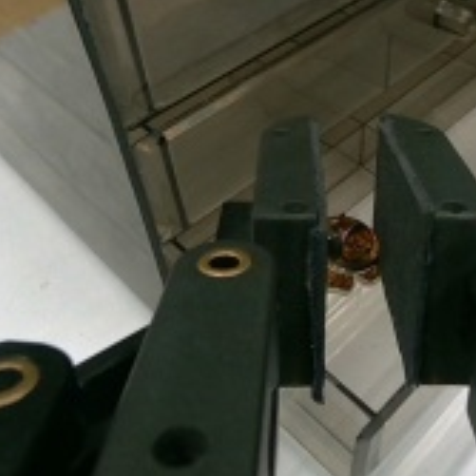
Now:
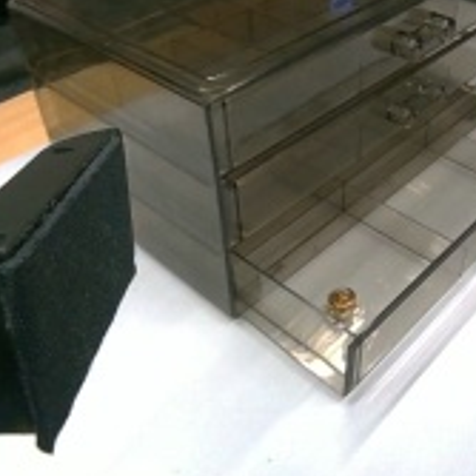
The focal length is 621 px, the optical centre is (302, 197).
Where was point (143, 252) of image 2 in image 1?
[64, 223]
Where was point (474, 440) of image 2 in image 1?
out of view
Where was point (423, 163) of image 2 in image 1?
out of view
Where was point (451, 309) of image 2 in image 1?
out of view
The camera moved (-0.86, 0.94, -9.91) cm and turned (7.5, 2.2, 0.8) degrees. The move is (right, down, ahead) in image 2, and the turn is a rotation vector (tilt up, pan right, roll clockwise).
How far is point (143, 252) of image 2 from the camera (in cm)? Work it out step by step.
In image 1: (64, 223)
Lens distortion: small
With the camera's turn undone = (64, 223) rotated by (-7.5, -2.2, -0.8) degrees = (33, 310)
Disparity in x = 33 - 143 = -110 px
Pixels from centre = 33 - 302 = -269 px
Depth = (focal length * move right - pixels from centre * move ahead) / disparity = (621 * (-0.86) - (-269) * (-9.91)) / (-110) = (-534.06 - 2665.79) / (-110) = -3199.85 / (-110) = 29.1 cm
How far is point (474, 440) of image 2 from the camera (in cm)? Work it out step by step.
In image 1: out of view, so can't triangulate
Depth ~ 21.6 cm
